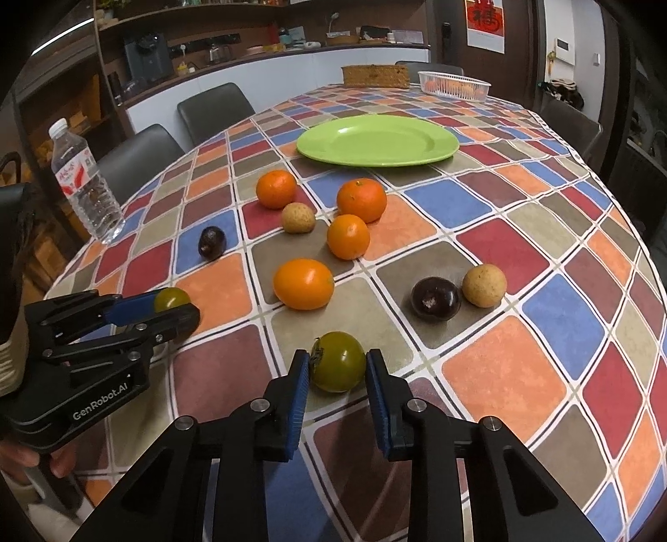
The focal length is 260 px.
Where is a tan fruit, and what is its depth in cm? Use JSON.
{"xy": [297, 217], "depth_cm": 19.1}
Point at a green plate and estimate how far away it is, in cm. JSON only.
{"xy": [364, 140], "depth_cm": 32.0}
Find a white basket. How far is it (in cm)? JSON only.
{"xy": [445, 85], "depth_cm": 57.6}
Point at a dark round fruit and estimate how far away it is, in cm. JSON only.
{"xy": [434, 298], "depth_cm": 13.1}
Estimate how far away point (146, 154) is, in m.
0.602
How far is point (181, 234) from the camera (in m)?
0.237
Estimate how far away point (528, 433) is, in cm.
9.2
